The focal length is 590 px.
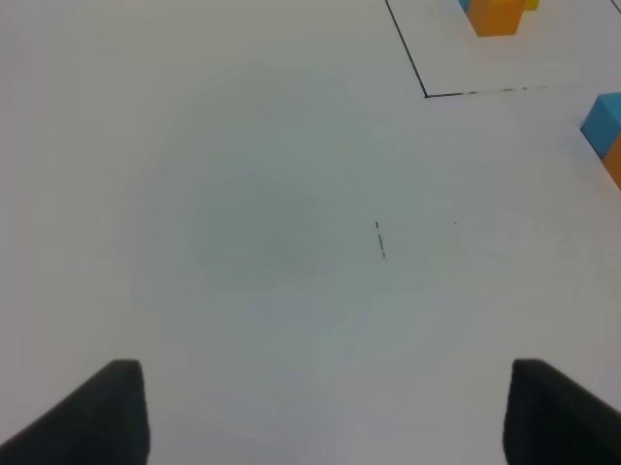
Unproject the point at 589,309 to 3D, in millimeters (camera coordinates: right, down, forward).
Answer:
(189, 51, 411)

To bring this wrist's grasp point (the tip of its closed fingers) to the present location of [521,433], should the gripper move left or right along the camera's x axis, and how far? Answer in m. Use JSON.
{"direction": "right", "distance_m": 0.034}

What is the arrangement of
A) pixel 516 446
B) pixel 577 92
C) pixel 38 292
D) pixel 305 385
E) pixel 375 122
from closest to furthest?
1. pixel 516 446
2. pixel 305 385
3. pixel 38 292
4. pixel 375 122
5. pixel 577 92

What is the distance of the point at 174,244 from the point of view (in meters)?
0.429

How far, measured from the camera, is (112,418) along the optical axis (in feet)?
0.355

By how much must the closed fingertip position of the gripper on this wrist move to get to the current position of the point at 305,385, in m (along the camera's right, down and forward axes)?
(-0.010, 0.063, 0.246)

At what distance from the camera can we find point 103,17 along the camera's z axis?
584 millimetres

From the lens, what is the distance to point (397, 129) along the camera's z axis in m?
0.510

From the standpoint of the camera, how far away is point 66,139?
0.485 m

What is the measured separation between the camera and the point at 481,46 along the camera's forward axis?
582 millimetres

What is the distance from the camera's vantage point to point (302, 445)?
348 mm

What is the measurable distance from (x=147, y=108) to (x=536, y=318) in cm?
35.6

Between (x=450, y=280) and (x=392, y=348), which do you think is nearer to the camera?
(x=392, y=348)

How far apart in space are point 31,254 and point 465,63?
0.414 m

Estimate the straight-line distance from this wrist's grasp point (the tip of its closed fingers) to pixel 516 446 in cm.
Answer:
3.8

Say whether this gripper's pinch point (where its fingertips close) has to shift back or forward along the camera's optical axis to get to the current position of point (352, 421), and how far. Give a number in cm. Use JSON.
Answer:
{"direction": "forward", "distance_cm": 23.4}

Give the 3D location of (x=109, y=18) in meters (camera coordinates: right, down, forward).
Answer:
(-0.203, -0.214, 0.583)

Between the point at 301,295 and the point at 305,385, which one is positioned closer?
the point at 305,385

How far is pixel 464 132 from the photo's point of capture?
20.11 inches

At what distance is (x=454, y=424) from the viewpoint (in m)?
0.359

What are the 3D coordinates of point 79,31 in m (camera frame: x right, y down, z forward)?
(-0.227, -0.197, 0.570)

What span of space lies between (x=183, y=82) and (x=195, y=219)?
15.7 cm

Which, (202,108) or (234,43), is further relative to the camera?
(234,43)

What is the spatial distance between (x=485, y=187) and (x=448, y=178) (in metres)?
0.030

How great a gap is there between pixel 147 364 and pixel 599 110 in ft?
1.316

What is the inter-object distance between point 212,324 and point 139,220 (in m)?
0.106

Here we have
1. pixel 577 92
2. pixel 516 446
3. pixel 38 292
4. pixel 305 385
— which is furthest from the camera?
pixel 577 92
